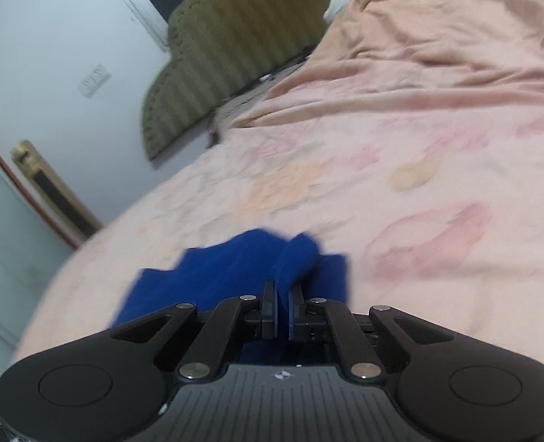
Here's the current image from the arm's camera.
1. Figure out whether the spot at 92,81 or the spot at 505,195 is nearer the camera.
spot at 505,195
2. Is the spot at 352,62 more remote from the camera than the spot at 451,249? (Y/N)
Y.
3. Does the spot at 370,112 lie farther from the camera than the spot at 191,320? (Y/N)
Y.
